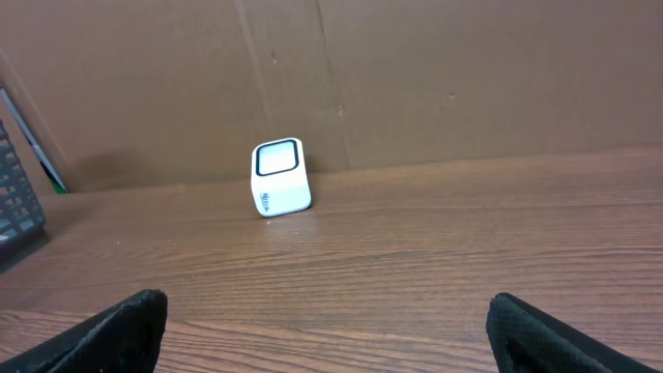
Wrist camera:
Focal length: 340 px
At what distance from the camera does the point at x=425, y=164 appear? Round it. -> 61 cm, roughly.
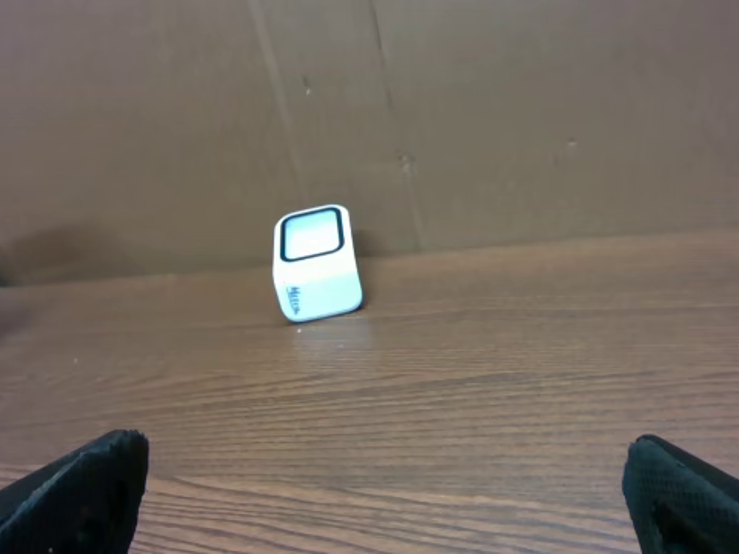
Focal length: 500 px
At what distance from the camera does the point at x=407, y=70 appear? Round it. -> 56 cm, roughly.
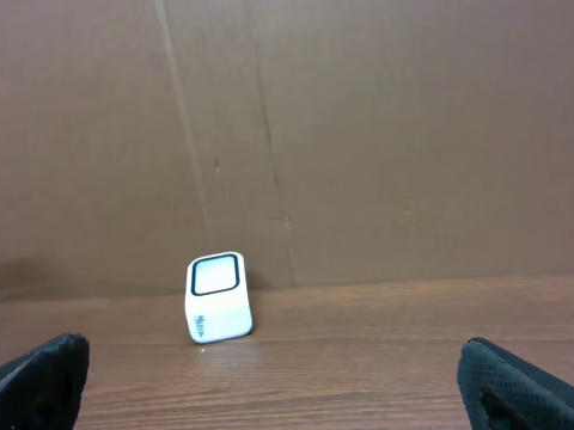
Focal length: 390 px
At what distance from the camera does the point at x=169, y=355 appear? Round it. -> 53 cm, roughly.
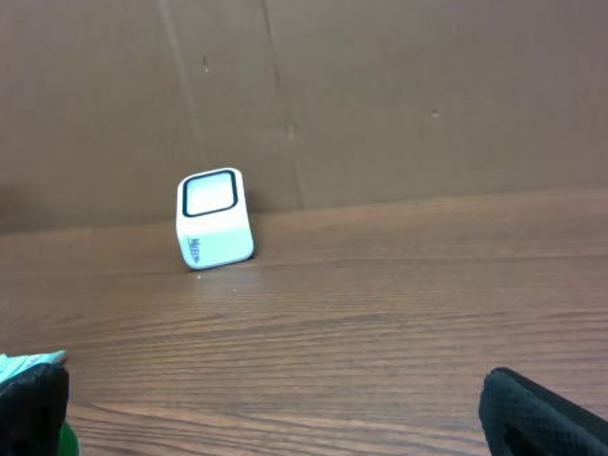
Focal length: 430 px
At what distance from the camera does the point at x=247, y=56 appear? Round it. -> 57 cm, roughly.
